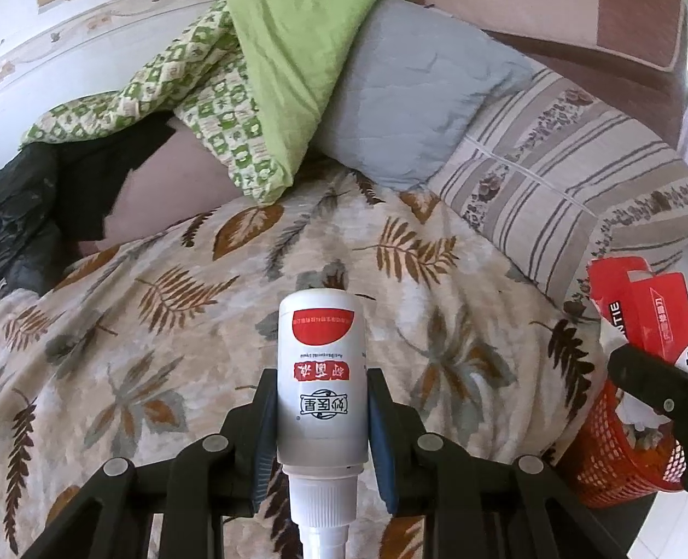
range to the white spray bottle near 322,392	0.094 m
range to the leaf-print bedspread near 150,343	0.386 m
range to pixel 555,246	0.349 m
range to pixel 592,399	0.296 m
range to pixel 153,361	0.363 m
